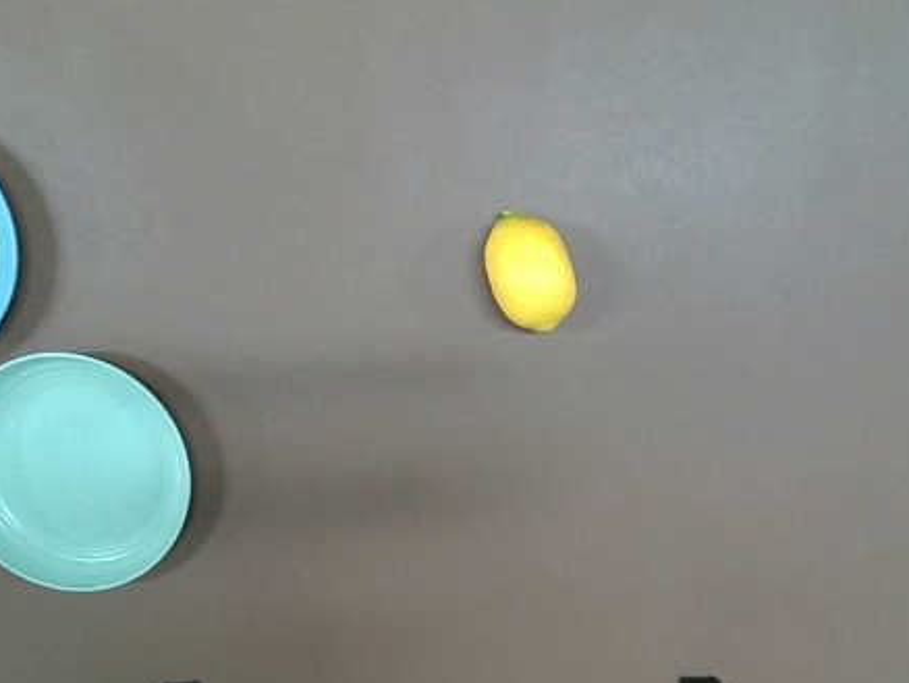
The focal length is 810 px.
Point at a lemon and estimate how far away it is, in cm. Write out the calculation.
Location: (530, 275)
Opposite edges: (509, 210), (549, 330)
Size in the image = √((549 − 509)² + (330 − 210)²) = 126 px
True size ≈ 9.3 cm
Depth = focal length × true size / size in the image = 810 × 9.3 / 126 = 59.8 cm
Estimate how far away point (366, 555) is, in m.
0.669
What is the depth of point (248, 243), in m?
0.623
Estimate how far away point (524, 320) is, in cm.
58.8
